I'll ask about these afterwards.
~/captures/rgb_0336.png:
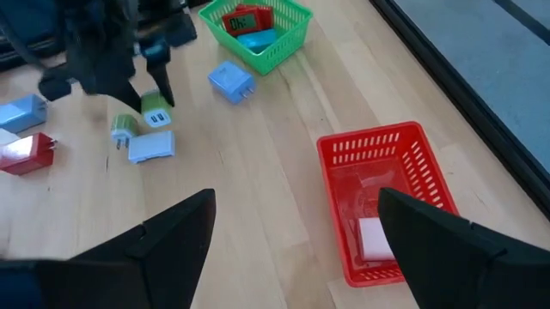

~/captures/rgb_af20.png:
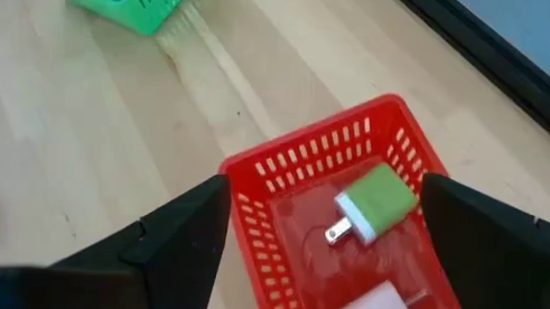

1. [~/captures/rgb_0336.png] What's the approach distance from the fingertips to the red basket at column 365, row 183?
Roughly 206 millimetres.
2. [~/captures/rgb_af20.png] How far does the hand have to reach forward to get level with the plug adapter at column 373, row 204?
Roughly 86 millimetres ahead of the tips.
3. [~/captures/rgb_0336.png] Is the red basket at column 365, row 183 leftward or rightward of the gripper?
The answer is right.
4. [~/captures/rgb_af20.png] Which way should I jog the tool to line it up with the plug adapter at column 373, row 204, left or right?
Right for the plug adapter at column 373, row 204.
